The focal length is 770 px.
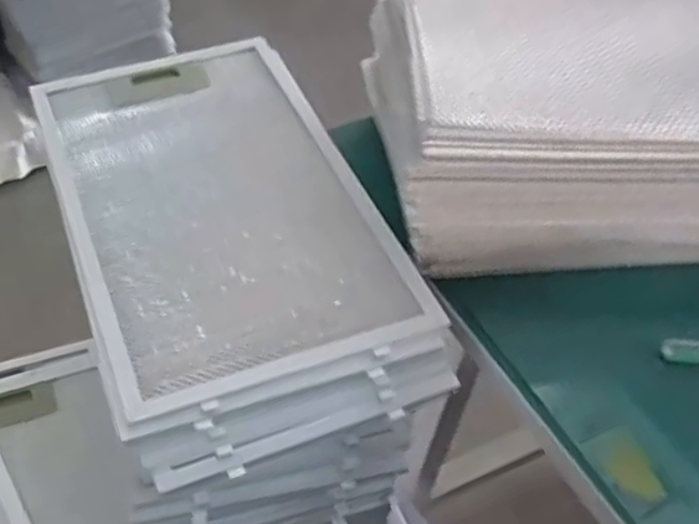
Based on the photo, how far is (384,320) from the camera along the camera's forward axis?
19.25 inches

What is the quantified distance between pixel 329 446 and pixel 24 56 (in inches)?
65.21

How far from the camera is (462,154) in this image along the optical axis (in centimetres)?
48.4

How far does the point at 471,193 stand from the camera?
0.513 m

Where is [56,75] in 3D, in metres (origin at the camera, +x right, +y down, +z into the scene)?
(-0.689, -0.441, 1.753)

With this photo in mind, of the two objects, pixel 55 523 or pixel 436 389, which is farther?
pixel 55 523

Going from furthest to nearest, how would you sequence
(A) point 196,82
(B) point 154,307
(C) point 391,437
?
(A) point 196,82 → (C) point 391,437 → (B) point 154,307

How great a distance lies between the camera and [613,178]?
530 mm

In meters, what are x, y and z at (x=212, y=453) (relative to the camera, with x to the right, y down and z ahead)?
(-0.082, 0.116, 0.454)

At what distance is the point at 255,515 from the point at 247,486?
67 millimetres

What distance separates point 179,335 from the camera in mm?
461

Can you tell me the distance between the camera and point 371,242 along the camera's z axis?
20.83 inches

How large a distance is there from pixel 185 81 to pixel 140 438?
0.342 metres

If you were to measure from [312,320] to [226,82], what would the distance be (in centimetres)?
26.4

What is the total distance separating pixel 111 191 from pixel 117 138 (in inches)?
2.48

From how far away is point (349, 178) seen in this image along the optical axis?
0.576 metres

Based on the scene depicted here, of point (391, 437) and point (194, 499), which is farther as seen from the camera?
point (391, 437)

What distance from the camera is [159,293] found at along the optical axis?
0.484 metres

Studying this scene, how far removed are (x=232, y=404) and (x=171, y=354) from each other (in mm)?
48

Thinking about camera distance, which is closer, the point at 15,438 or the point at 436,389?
the point at 436,389

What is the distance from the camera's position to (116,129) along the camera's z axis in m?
0.593

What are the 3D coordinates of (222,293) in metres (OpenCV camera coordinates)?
(-0.082, 0.021, 0.490)

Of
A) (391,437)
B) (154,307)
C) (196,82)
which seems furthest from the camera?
(196,82)
